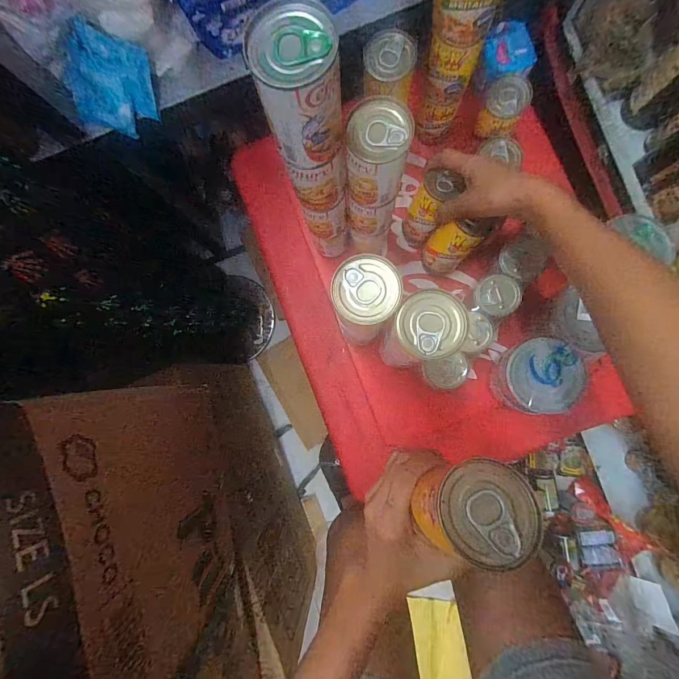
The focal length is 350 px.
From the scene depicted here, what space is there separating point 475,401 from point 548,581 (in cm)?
20.6

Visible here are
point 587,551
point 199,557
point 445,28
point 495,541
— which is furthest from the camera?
point 587,551

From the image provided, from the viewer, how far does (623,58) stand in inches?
19.23

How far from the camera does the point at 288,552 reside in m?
0.722

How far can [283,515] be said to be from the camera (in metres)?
0.766

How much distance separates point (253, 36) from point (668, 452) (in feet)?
1.125

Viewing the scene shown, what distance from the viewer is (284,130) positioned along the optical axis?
228mm

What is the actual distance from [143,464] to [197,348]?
329 millimetres

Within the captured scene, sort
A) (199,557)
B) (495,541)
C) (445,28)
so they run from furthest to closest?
1. (199,557)
2. (445,28)
3. (495,541)

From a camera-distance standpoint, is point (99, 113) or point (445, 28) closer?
point (445, 28)

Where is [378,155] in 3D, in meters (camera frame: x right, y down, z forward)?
(0.030, -0.145, 0.272)

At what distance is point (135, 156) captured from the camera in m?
0.557

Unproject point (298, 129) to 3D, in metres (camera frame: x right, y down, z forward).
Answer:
(-0.027, -0.137, 0.224)

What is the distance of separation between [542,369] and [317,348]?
0.928ft

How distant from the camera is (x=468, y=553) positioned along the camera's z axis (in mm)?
177

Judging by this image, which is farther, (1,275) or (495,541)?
(1,275)

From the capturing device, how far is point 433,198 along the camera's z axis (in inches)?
16.44

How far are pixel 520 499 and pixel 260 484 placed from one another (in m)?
0.640

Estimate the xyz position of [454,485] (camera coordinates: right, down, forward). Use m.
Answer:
(0.062, 0.078, 0.190)

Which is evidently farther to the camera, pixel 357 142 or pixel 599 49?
pixel 599 49

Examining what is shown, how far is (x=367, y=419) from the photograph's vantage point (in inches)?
19.51

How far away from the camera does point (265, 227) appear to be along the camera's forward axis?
1.588 ft

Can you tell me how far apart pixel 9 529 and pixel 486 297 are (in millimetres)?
468
